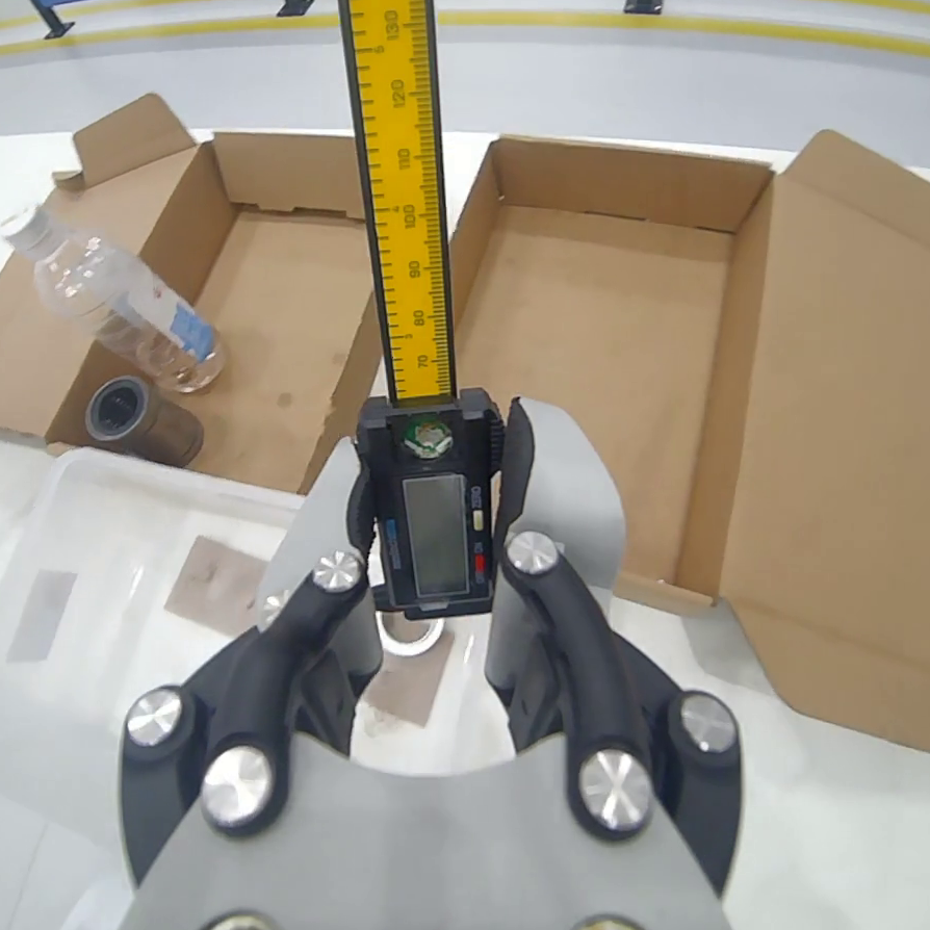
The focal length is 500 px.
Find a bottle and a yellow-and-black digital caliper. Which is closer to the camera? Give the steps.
Bottle: pixel (88, 280), depth: about 31.0 cm
Yellow-and-black digital caliper: pixel (431, 444), depth: about 11.6 cm
Depths: 11.6 < 31.0
Answer: yellow-and-black digital caliper
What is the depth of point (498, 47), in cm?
175.7
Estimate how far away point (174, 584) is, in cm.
37.6
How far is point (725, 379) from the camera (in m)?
0.335
